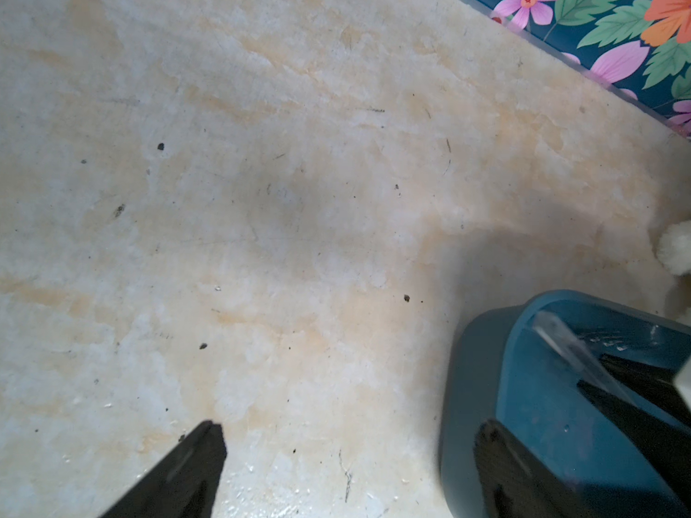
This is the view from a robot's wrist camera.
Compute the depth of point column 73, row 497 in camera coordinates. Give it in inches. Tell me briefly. Relative to the camera, point column 73, row 497 sits at a depth of 6.5 in.
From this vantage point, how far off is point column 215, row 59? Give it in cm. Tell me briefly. The camera is separated from point column 215, row 59 by 22.0 cm.
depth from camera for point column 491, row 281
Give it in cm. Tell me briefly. The camera is separated from point column 491, row 281 by 24.4 cm.
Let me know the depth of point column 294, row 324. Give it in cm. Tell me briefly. Relative to the camera, point column 294, row 324 sits at a depth of 20.4 cm.
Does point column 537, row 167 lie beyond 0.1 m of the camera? yes
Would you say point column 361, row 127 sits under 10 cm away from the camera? no
